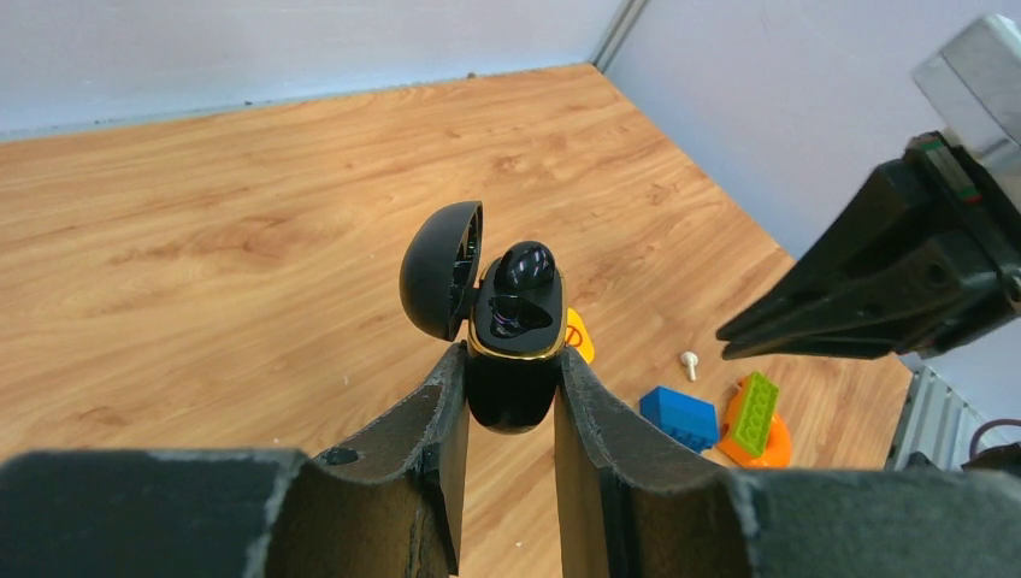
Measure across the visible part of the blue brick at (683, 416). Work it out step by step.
Real size ≈ 7.5 cm
Opposite edges: (648, 394), (719, 438)
Apparent size = √((719 - 648)² + (438 - 394)²) = 84 px
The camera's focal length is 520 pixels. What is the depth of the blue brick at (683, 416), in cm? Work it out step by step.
Depth = focal length × real size / apparent size = 520 × 7.5 / 84 = 46.4 cm
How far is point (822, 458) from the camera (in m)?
0.564
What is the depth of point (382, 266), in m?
0.467
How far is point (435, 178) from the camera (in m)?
0.564
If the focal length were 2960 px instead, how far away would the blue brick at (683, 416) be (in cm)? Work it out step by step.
Depth = focal length × real size / apparent size = 2960 × 7.5 / 84 = 264.3 cm
